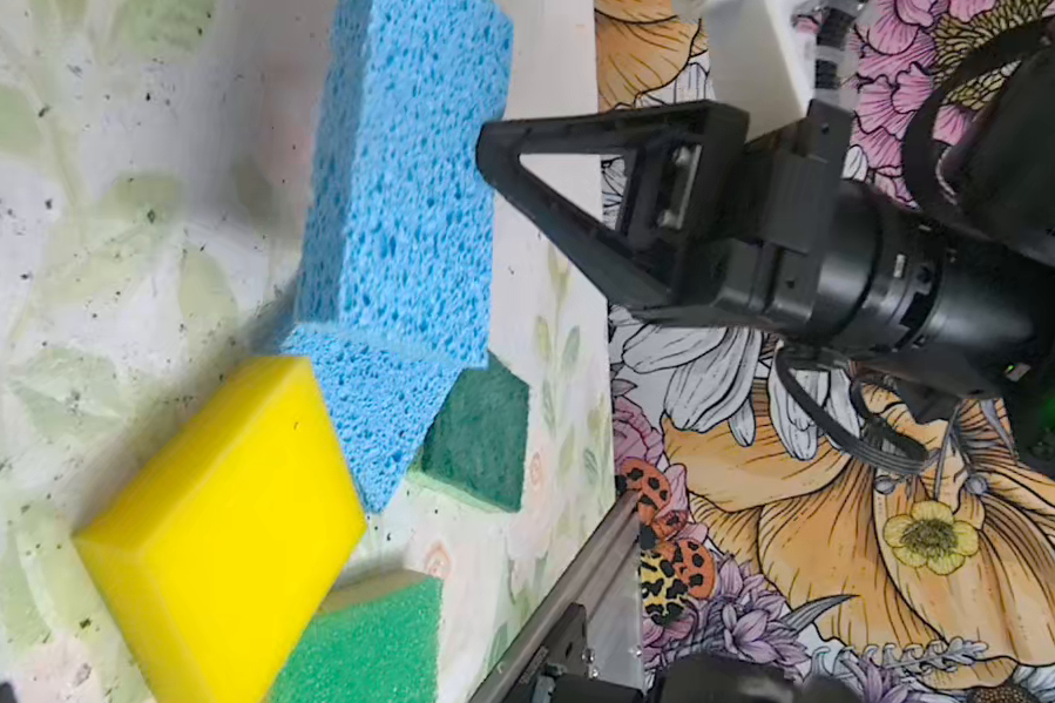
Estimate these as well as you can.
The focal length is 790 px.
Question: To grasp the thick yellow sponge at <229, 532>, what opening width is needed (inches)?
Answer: 3.4 in

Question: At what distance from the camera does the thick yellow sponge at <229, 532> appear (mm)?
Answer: 226 mm

